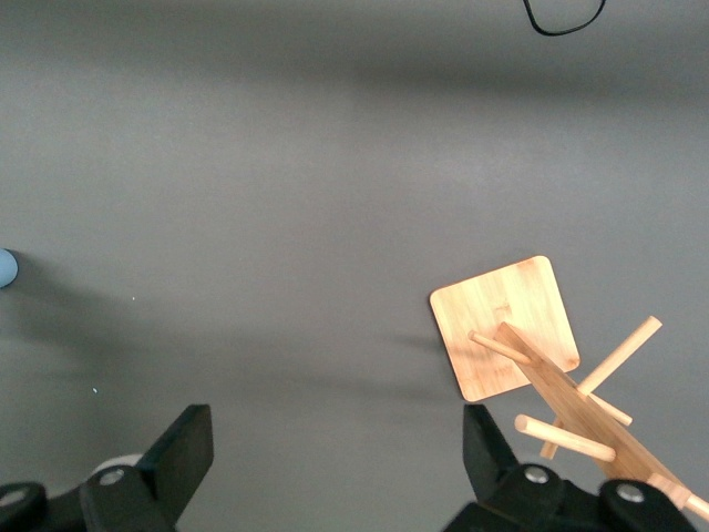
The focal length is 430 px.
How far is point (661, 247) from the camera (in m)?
0.543
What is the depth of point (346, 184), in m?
0.559
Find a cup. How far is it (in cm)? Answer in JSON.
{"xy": [6, 268], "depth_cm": 58.1}
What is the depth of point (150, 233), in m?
0.583
